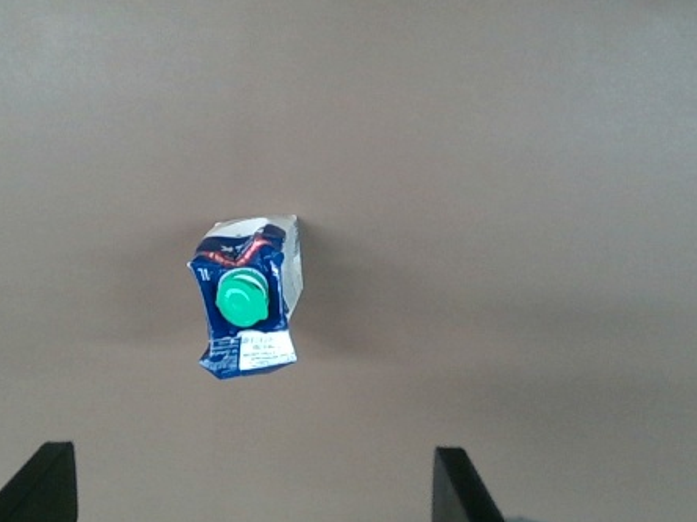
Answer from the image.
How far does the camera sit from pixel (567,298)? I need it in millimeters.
Roughly 579 millimeters.
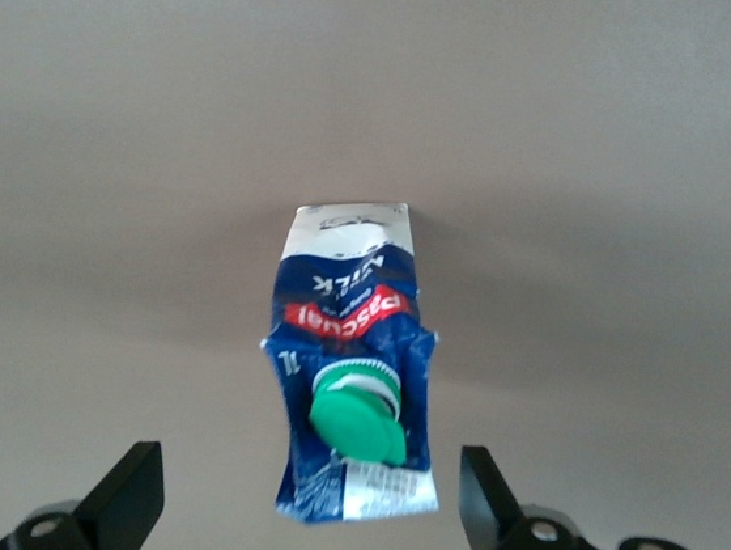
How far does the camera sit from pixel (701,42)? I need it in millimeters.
Roughly 303 millimeters.
